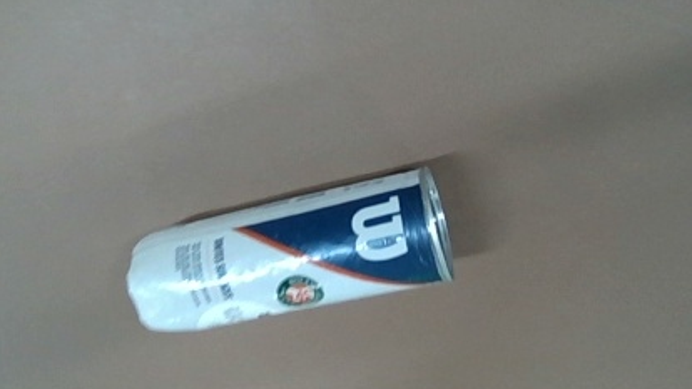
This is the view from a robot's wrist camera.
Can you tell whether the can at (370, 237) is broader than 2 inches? yes
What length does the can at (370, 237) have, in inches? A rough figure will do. about 8 inches
